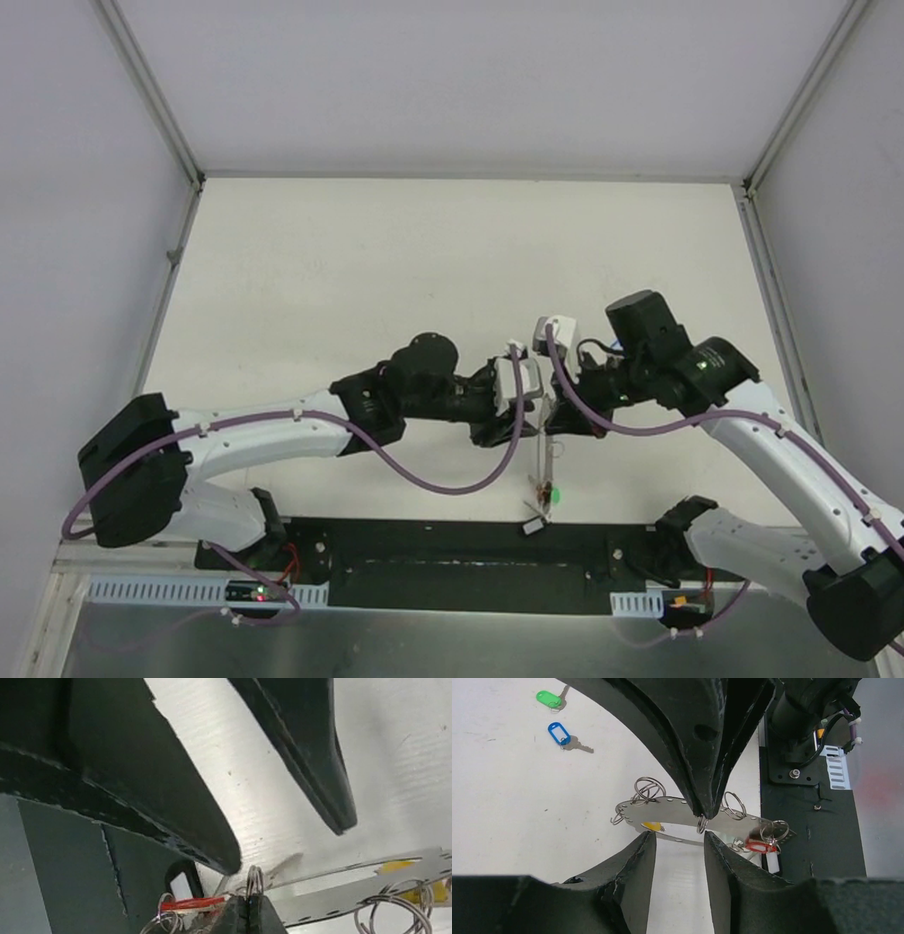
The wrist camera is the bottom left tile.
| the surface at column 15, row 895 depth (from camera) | 38.1 cm. |
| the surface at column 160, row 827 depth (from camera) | 12.0 cm. |
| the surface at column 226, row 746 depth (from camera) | 32.1 cm. |
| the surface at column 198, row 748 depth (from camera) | 32.8 cm. |
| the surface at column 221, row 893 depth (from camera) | 31.2 cm. |
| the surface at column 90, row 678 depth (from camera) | 11.7 cm. |
